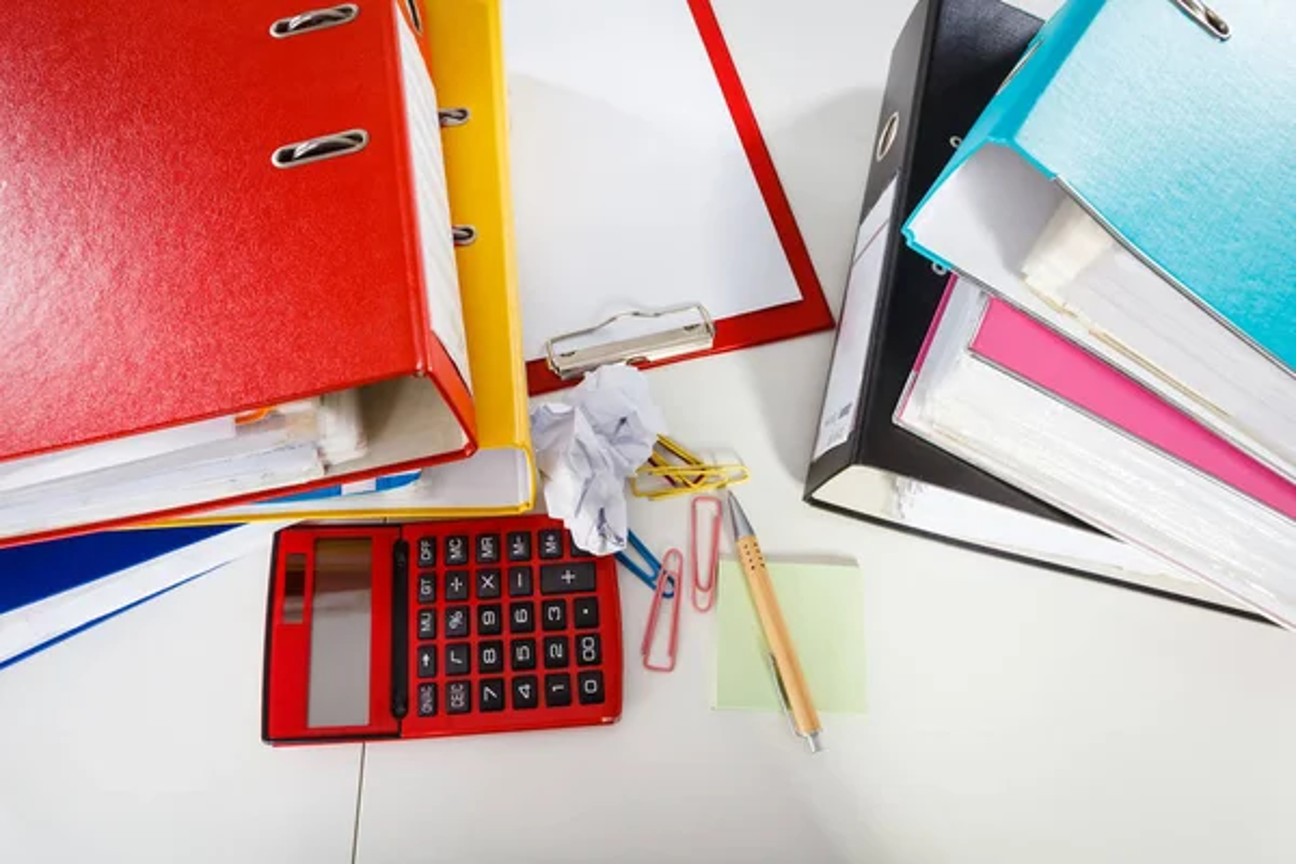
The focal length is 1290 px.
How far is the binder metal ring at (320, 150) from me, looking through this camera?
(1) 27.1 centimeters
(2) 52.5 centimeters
2
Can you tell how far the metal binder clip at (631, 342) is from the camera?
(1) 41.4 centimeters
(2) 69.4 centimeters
2
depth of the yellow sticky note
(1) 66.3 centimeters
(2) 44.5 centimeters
1
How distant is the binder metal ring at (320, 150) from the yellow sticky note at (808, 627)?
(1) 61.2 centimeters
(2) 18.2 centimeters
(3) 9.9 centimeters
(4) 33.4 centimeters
4
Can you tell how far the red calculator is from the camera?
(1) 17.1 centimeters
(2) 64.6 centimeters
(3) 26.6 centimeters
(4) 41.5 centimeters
2
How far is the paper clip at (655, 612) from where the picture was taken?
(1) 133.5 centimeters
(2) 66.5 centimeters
2
